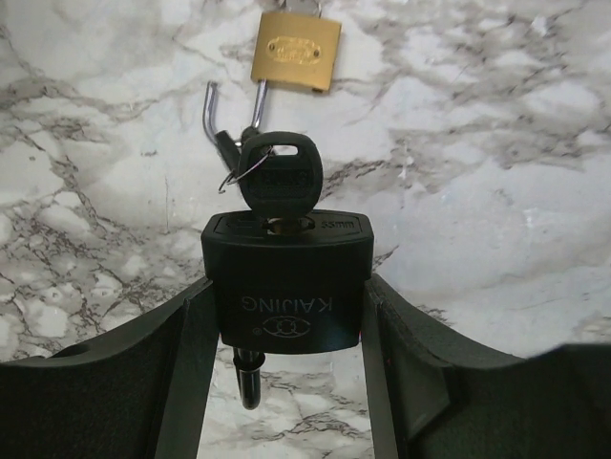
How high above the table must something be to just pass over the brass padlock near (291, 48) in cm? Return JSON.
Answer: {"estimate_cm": 1.7}
